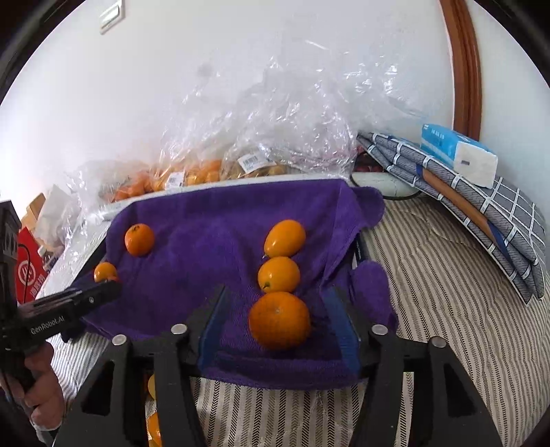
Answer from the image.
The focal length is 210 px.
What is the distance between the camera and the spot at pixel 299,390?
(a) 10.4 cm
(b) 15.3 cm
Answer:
a
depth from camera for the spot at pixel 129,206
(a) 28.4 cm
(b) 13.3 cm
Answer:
a
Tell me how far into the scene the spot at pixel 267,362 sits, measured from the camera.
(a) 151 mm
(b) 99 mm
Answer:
b
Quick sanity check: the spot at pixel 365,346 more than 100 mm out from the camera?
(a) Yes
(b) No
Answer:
b
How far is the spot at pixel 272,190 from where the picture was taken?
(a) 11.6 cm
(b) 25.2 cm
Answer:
b
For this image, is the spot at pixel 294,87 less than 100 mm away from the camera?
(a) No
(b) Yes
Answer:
a
